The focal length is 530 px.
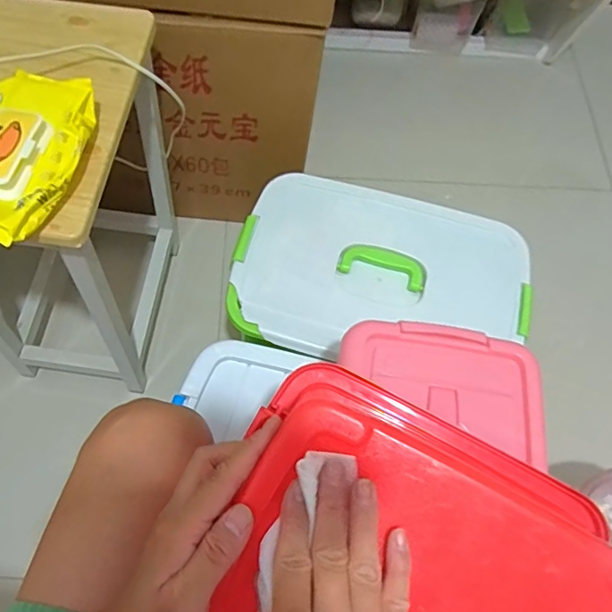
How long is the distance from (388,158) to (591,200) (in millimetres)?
429

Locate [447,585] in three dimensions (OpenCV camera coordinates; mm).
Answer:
(74, 149, 274)

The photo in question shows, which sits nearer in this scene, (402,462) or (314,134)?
(402,462)

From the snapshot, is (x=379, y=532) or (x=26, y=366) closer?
(x=379, y=532)

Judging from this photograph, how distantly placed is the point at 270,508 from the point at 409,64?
1345 mm

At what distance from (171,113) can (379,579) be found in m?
0.77

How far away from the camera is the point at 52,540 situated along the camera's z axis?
37.0cm

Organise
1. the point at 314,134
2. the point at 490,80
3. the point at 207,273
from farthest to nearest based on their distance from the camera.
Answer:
1. the point at 490,80
2. the point at 314,134
3. the point at 207,273

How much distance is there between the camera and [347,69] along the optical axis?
4.461 feet

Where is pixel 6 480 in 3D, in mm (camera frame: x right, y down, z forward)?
(-506, 294, 814)

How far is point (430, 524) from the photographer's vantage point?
27.6cm

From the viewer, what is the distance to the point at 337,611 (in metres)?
0.24

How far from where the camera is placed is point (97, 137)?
547 millimetres

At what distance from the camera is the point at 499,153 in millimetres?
1330

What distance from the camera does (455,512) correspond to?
10.90 inches

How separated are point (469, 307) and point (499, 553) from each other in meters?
0.53

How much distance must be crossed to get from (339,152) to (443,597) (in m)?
1.07

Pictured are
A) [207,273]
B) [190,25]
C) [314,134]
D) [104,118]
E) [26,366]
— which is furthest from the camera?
[314,134]

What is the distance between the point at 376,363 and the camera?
0.52 metres

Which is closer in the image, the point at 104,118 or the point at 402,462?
the point at 402,462

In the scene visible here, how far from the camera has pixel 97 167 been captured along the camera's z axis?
537mm

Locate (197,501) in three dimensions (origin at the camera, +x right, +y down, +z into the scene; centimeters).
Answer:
(-6.0, 11.0, 27.9)

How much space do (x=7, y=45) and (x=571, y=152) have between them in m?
1.17
